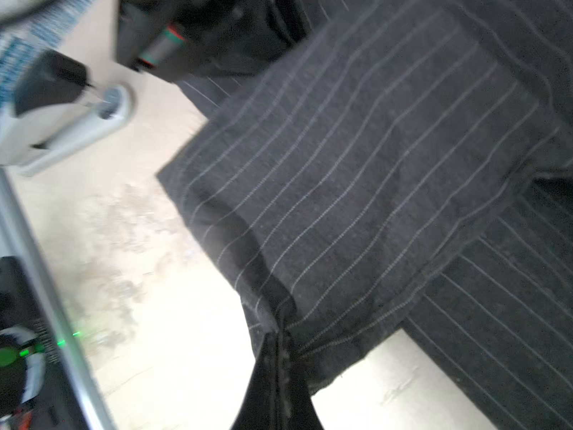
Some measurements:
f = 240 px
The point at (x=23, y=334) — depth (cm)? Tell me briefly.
The camera is 20.9 cm from the point at (x=23, y=334).
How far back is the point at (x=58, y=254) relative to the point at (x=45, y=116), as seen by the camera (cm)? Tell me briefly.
Estimated 3.4 cm.
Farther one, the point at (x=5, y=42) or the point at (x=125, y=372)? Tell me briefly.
The farther one is the point at (x=5, y=42).
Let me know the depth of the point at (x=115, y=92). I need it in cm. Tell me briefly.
That's 21.6 cm.
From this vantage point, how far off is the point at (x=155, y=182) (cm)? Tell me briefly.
Its depth is about 20.5 cm.
